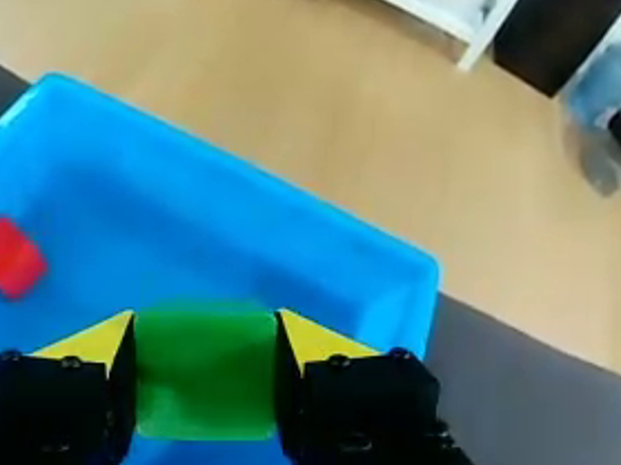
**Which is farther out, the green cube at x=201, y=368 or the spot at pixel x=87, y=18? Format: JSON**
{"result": "spot at pixel x=87, y=18"}

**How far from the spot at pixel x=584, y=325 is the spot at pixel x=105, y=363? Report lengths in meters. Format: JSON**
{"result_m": 1.54}

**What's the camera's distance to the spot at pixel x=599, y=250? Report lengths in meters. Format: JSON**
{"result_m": 1.44}

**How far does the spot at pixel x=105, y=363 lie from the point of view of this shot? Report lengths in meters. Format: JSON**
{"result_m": 0.09}

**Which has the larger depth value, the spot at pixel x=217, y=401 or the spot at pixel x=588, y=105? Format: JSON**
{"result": "spot at pixel x=588, y=105"}

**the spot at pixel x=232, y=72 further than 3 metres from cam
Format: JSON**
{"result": false}

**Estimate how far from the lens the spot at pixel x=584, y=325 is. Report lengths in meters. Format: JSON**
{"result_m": 1.29}

